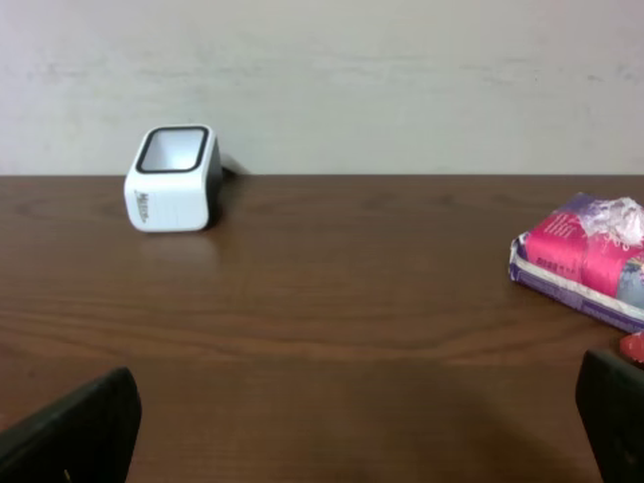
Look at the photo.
(1) How far into the scene is the packet at (x=613, y=260), counting from the camera?
Solution: The depth is 31.9 cm.
(2) Check whether the distance from the camera to the scanner at (x=172, y=179) is below 20 cm. (yes/no)
Solution: no
(3) Compute the depth of the spot at (x=79, y=415) in camera coordinates.
Solution: The spot at (x=79, y=415) sits about 7.5 cm away.
